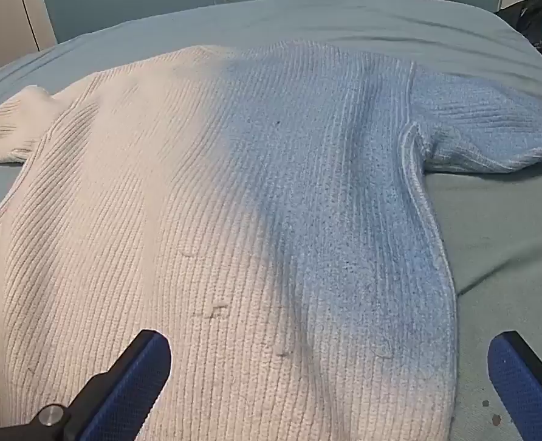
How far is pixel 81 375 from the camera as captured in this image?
0.678ft

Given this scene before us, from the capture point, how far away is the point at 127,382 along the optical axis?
87 millimetres

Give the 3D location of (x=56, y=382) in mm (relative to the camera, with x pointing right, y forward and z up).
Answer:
(-148, 204, -104)

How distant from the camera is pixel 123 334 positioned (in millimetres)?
222

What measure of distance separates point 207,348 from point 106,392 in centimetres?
12.6

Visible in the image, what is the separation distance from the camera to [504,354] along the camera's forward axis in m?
0.090

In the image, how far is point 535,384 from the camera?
70 mm

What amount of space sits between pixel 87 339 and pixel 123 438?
167 mm

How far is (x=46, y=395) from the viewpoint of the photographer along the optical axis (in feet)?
0.647

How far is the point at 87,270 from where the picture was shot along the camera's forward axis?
0.844 ft

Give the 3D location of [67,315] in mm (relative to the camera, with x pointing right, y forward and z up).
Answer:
(-148, 235, -65)

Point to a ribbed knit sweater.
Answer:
(219, 227)

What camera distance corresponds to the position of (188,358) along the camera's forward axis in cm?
20.1
